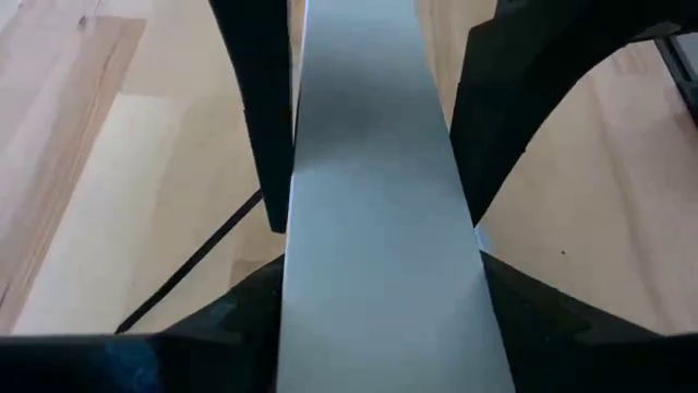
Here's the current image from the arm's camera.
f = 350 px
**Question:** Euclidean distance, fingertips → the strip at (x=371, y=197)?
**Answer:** ~2.6 cm.

